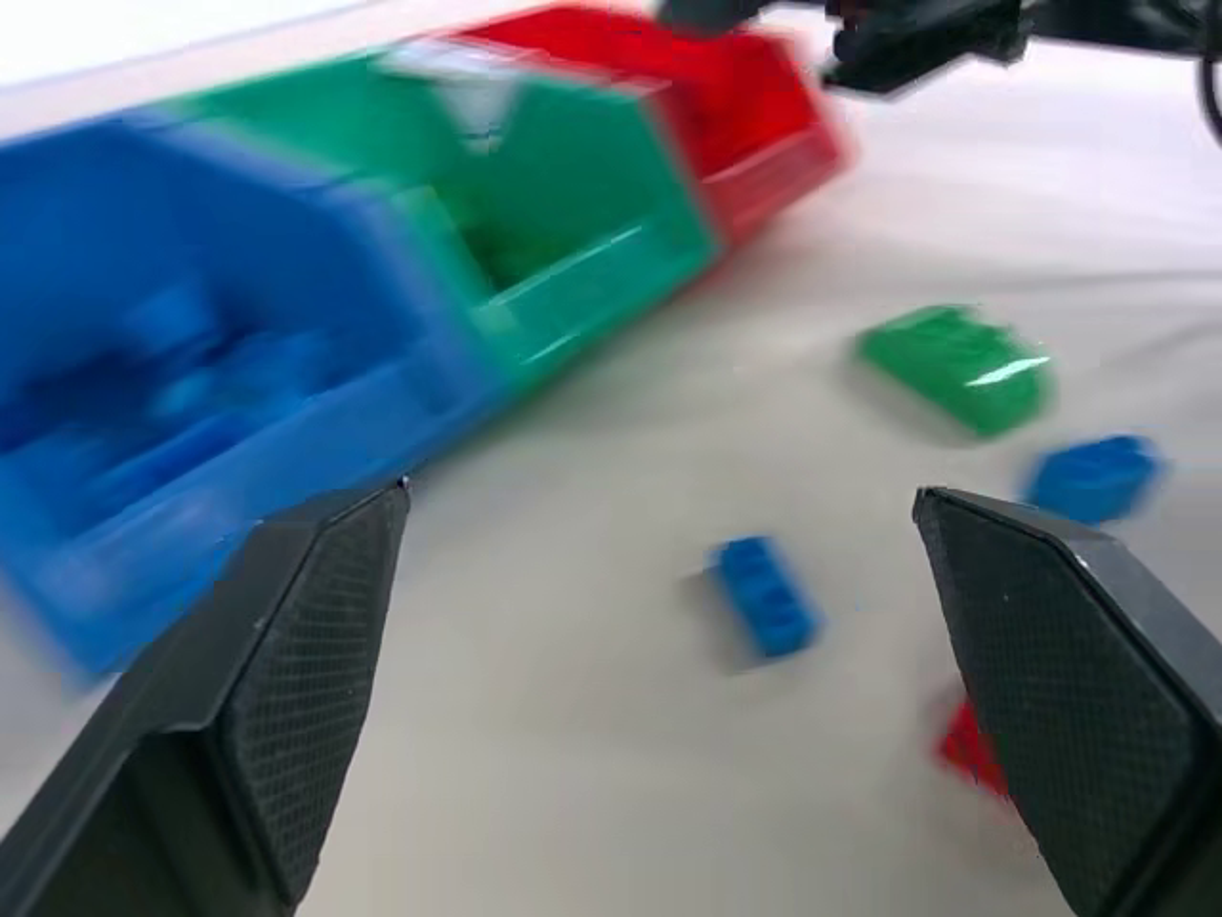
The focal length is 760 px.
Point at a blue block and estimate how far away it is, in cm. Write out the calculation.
Position in the image: (783, 619)
Opposite edges: (738, 539), (798, 650)
Size in the image = sqrt((798 - 738)^2 + (650 - 539)^2) = 126 px
True size: about 3.4 cm
Distance from the camera = focal length * true size / size in the image = 760 * 3.4 / 126 = 20.5 cm
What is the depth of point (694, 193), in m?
0.296
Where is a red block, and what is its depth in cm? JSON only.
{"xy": [753, 115], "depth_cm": 37.9}
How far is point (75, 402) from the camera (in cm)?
24.5
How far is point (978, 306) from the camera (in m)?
0.308
